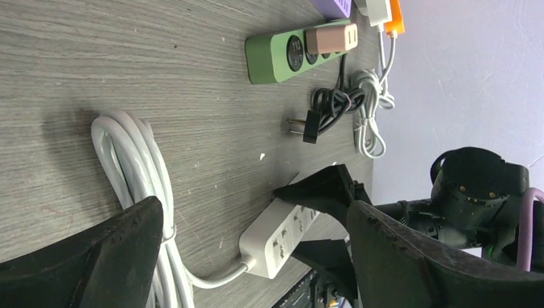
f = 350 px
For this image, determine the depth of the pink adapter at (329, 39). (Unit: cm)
~36.8cm.
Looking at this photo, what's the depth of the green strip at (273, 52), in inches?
~12.9in.
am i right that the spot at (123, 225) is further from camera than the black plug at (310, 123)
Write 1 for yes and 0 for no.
0
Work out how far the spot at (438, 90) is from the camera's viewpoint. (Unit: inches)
~30.2in.
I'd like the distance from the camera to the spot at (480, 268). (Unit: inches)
~2.8in.
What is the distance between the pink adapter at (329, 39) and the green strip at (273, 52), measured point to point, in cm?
~7.5cm.
